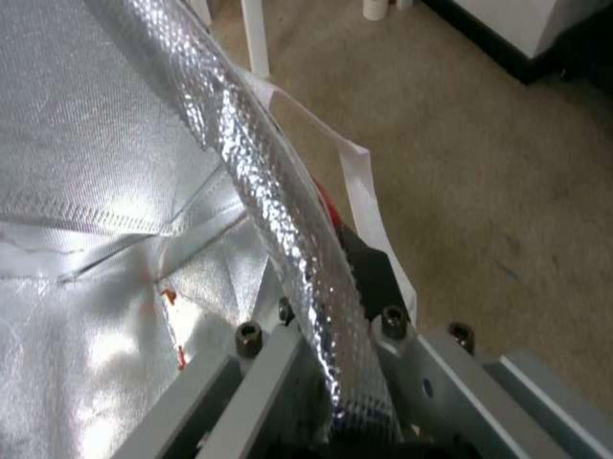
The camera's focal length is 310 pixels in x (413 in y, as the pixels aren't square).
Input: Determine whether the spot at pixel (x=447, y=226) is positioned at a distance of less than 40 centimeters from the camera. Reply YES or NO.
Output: NO
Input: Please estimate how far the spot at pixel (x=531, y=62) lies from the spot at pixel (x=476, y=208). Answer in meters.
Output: Estimated: 0.378 meters.
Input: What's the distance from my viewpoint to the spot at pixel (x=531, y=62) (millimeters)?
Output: About 788 millimeters.
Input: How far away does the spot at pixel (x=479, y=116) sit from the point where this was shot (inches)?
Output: 31.0 inches from the camera.
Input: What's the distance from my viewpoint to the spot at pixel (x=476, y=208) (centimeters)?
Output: The depth is 67.1 centimeters.
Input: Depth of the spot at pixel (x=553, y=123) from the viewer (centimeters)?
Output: Estimated at 75.2 centimeters.
